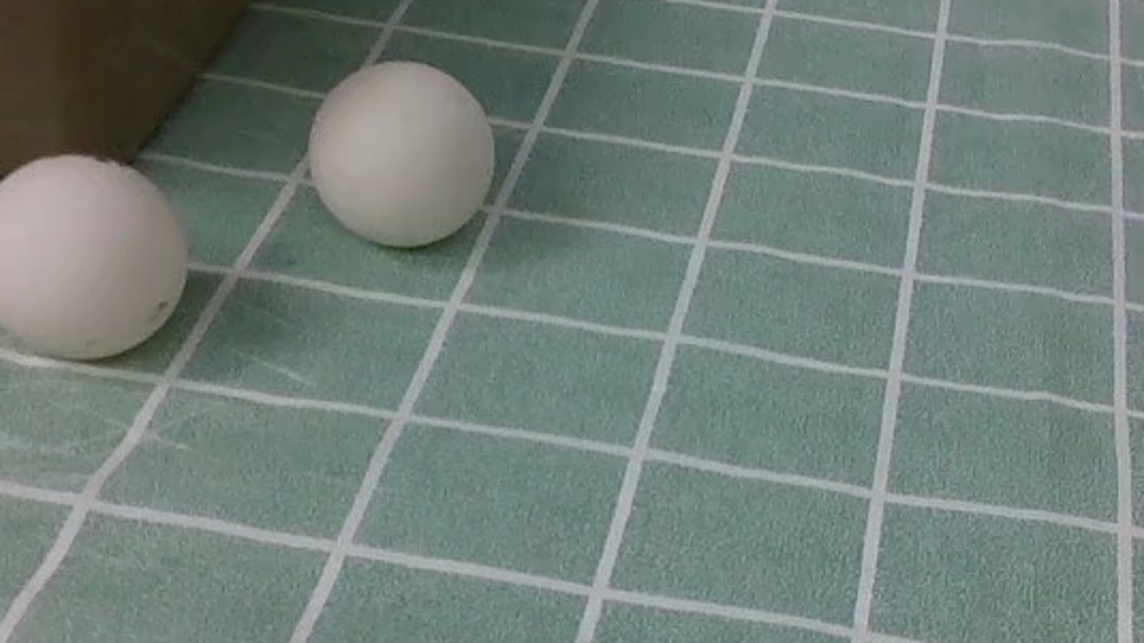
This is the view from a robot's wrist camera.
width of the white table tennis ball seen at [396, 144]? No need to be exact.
roughly 0.04 m
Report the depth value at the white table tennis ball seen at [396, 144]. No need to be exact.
roughly 0.41 m
